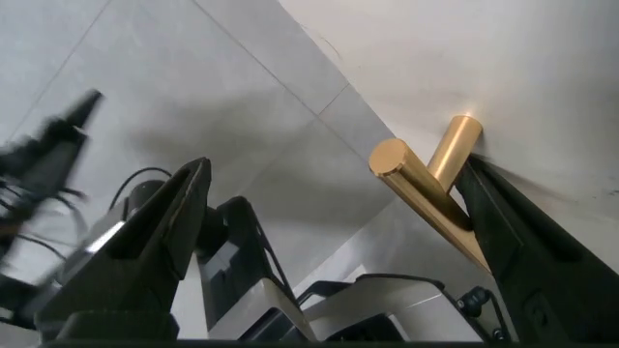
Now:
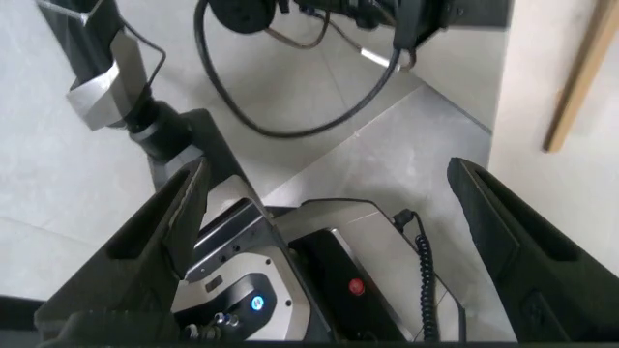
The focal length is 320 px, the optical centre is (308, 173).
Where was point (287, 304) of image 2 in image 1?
out of view
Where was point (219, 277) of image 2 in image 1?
out of view
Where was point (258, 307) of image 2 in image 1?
out of view
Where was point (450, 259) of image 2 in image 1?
out of view
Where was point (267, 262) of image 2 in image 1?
out of view
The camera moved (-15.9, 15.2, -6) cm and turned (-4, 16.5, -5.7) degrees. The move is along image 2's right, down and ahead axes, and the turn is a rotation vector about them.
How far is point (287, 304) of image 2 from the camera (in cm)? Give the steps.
Same point in image 1: out of view, so can't triangulate
Depth by eye ≈ 41.7 cm
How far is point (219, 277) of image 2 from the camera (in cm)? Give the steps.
Same point in image 1: out of view, so can't triangulate
Depth by eye ≈ 45.6 cm
